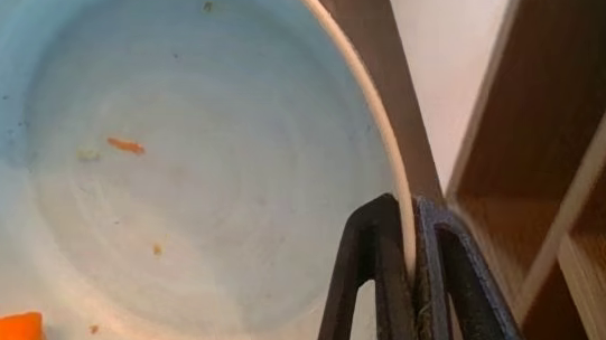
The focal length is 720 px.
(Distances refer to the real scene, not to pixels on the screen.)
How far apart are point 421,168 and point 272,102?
0.862 meters

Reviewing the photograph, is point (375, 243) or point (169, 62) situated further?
point (169, 62)

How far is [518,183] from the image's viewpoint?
63.8 cm

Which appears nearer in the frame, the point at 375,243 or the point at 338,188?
the point at 375,243

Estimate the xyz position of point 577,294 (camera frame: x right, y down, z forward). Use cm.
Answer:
(16.6, 7.6, 42.6)

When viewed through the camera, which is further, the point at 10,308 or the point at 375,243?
the point at 10,308

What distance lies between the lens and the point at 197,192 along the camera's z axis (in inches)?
6.90

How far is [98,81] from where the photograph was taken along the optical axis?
0.169 m

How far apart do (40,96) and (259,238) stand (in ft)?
0.192

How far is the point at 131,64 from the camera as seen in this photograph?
0.545 feet

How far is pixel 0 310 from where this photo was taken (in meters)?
0.168

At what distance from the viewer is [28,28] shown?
15.9 centimetres

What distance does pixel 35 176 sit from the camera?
177 millimetres

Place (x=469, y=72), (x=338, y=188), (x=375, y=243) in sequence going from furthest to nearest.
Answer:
(x=469, y=72) → (x=338, y=188) → (x=375, y=243)

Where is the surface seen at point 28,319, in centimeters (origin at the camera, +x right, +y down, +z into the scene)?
(-6.1, 3.4, 16.4)

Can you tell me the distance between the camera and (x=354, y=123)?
0.145 meters

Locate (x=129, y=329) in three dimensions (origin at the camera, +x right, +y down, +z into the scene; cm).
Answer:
(-4.2, 3.9, 17.7)

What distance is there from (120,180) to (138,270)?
22 millimetres

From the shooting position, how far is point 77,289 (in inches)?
7.04

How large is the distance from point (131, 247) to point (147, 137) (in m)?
0.028

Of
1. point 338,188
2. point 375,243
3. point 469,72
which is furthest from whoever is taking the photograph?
point 469,72
